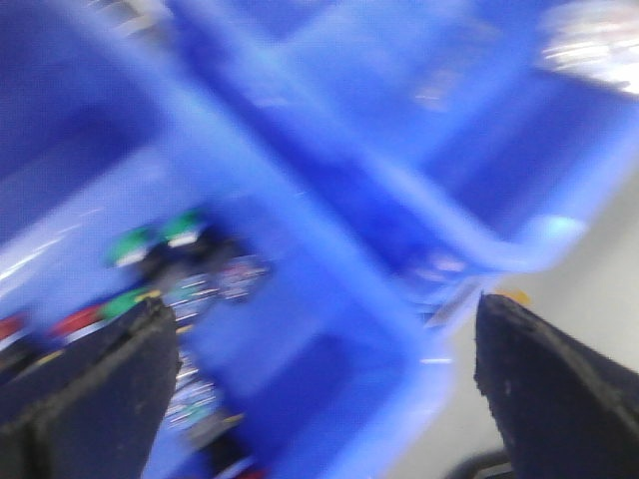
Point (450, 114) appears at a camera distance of 0.484 meters.
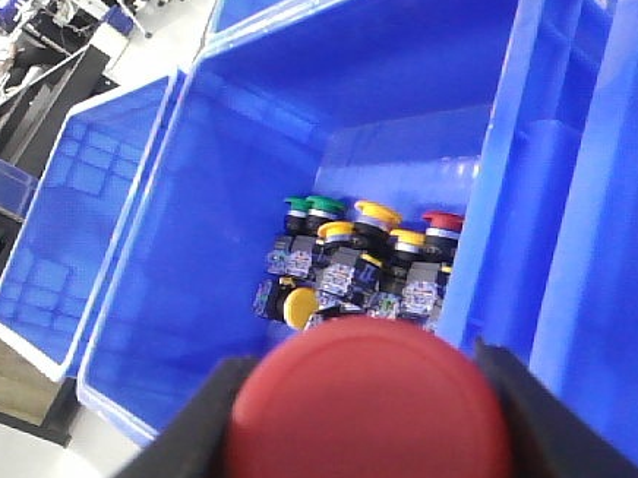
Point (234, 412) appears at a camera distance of 0.096 meters.
